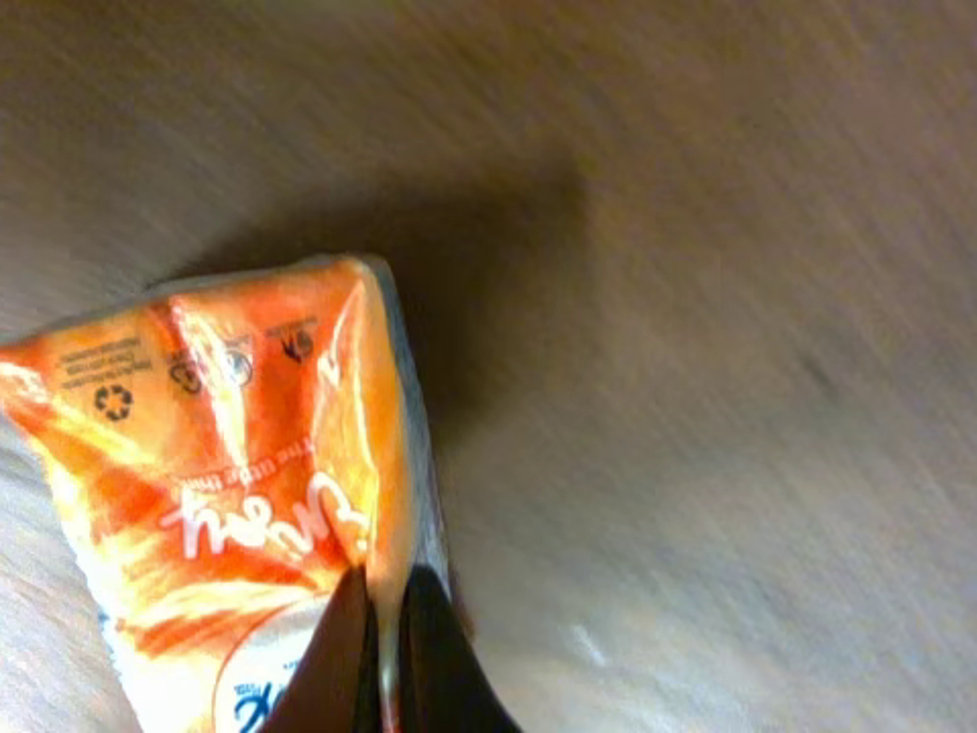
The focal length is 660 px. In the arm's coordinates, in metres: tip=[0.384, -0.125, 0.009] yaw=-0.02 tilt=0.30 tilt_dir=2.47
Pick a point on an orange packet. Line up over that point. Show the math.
Orange packet: at (212, 406)
Where the gripper would land: (411, 549)
Gap right in the picture ≈ -0.022 m
Gap up in the picture ≈ 0.030 m
Picture right, in the arm's axes = (cos(yaw), sin(yaw)) = (cos(-0.02), sin(-0.02)) = (1.000, -0.020)
Picture up, in the arm's axes = (-sin(yaw), cos(yaw)) = (0.020, 1.000)
Move = gap right × picture right + gap up × picture up = -0.022 × (1.000, -0.020) + 0.030 × (0.020, 1.000) = (-0.021, 0.030) m
Target = tip + move = (0.384, -0.125) + (-0.021, 0.030) = (0.363, -0.095) m
Length of the move = √((-0.021)² + 0.030²) = 0.037 m
Lined up already (within 0.02 m)? 0.037 ≥ 0.02, so no
